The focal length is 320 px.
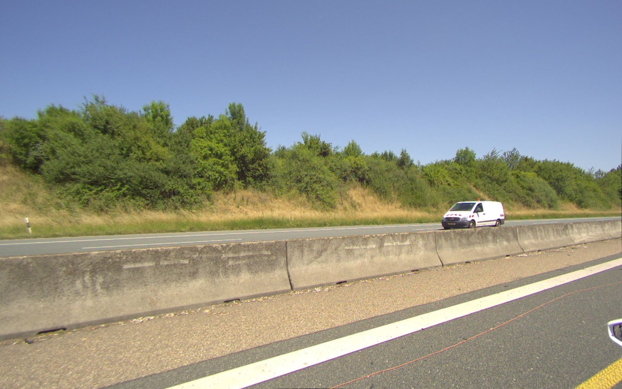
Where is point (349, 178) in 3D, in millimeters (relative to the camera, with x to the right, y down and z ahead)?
(4493, -2142, 39684)

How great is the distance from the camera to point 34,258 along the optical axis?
331 inches

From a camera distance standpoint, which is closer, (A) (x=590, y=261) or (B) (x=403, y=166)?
(A) (x=590, y=261)

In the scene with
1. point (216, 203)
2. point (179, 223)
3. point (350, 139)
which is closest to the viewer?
point (179, 223)

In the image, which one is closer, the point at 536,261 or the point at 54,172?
the point at 536,261

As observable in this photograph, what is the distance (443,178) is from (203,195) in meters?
36.2

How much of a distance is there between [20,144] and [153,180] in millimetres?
9248

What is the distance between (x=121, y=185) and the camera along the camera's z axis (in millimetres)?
22025

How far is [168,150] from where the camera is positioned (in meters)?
26.3

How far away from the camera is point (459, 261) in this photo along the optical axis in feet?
25.2

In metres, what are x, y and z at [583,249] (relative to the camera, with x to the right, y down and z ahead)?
(8.40, 1.56, 9.91)

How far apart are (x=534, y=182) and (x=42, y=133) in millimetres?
73761

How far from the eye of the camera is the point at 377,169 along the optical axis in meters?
41.7

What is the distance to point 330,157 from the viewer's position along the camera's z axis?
3732 centimetres

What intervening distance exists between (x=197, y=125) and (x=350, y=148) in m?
22.5

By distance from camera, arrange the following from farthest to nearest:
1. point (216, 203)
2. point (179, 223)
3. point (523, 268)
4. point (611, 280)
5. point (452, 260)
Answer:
point (216, 203) → point (179, 223) → point (452, 260) → point (523, 268) → point (611, 280)

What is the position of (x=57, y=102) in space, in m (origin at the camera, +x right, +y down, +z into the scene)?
(-27.13, -9.60, 33.79)

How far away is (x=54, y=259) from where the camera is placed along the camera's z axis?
8140 millimetres

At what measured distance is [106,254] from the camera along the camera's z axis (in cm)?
890

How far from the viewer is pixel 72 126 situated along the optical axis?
2416 cm

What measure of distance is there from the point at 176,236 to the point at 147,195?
10092mm

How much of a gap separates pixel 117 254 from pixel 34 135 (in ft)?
65.5

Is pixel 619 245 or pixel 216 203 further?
pixel 216 203
